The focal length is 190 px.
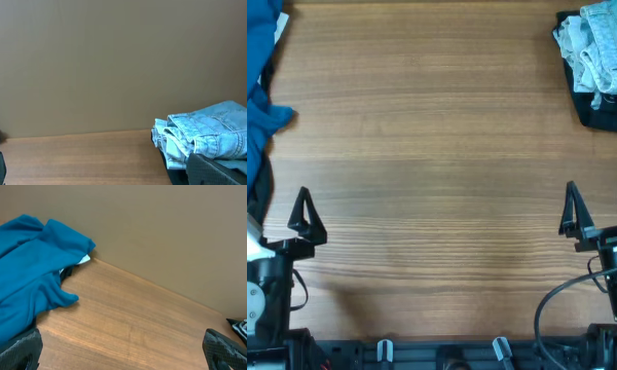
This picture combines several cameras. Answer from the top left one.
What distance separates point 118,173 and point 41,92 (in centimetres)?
38.3

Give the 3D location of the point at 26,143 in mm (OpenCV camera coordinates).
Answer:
(-359, 190, 657)

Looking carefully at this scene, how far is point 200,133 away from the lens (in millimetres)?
430

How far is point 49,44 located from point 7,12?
6.60 inches

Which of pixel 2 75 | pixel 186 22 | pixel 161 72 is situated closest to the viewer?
pixel 186 22

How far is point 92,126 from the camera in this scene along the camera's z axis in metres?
0.67

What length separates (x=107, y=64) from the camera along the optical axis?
23.13 inches

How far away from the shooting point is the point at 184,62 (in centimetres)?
57.2

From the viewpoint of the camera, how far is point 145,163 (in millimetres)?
479

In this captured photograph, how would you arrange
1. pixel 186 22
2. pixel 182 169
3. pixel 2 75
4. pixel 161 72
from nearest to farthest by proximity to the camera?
1. pixel 182 169
2. pixel 186 22
3. pixel 161 72
4. pixel 2 75

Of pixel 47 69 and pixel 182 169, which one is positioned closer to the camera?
pixel 182 169

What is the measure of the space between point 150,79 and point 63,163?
1.171 ft

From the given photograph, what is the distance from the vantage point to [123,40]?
0.56m

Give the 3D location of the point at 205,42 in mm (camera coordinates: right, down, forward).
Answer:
(222, -138, 550)

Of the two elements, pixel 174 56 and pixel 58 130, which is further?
pixel 58 130

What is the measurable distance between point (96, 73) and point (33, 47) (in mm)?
226

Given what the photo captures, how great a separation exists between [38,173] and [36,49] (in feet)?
1.24

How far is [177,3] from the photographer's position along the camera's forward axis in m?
0.52

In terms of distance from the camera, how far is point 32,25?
1.843 feet

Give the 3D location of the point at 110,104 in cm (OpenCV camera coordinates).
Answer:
(-4.7, 4.1, 63.4)

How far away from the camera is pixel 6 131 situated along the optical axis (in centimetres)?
70.7

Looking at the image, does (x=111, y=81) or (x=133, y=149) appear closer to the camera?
(x=133, y=149)

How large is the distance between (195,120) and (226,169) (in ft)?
1.47
